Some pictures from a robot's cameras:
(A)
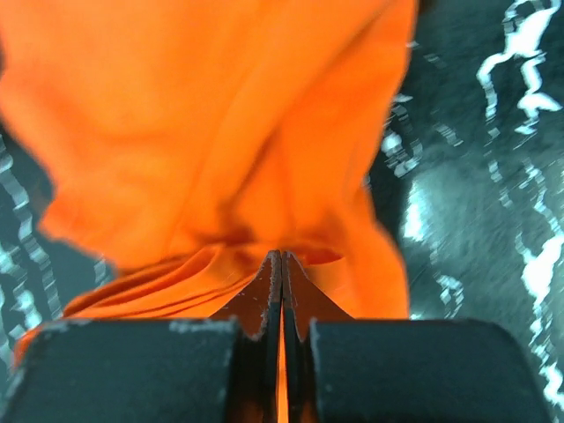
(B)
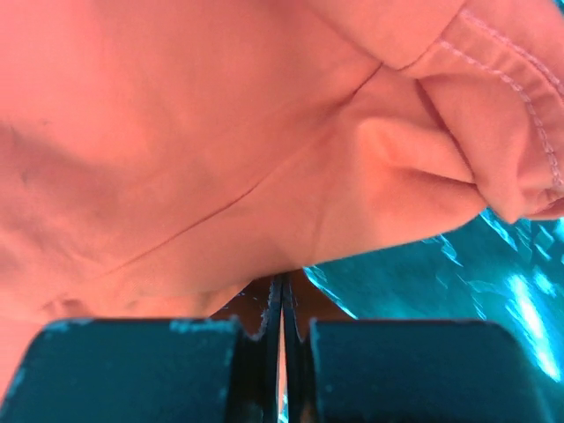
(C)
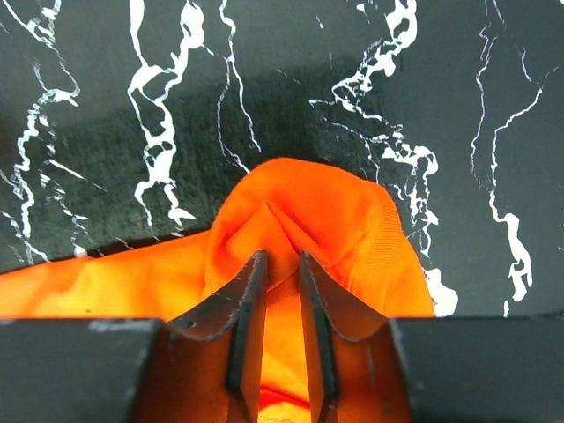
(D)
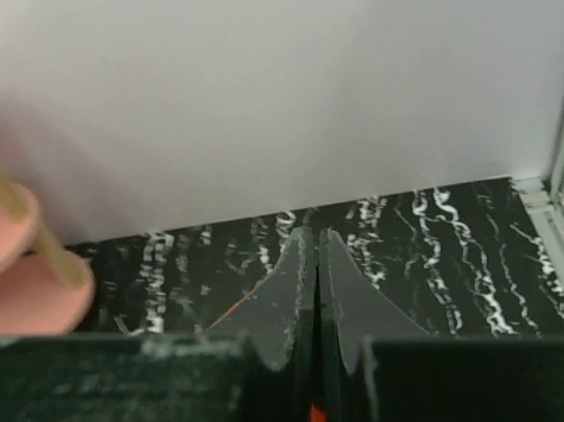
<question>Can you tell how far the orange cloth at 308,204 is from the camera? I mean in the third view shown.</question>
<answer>15.9 centimeters.</answer>
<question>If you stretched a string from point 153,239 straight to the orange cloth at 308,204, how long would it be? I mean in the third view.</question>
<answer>8.6 centimeters.</answer>
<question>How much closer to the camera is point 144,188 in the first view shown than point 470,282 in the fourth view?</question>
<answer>58.6 centimeters.</answer>
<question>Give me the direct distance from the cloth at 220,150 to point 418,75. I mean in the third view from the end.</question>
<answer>8.2 centimeters.</answer>
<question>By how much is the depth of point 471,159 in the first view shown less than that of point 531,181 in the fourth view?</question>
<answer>71.9 centimeters.</answer>
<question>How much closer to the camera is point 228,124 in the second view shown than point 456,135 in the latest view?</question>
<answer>66.0 centimeters.</answer>
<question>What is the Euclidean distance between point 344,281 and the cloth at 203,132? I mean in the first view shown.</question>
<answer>9.8 centimeters.</answer>
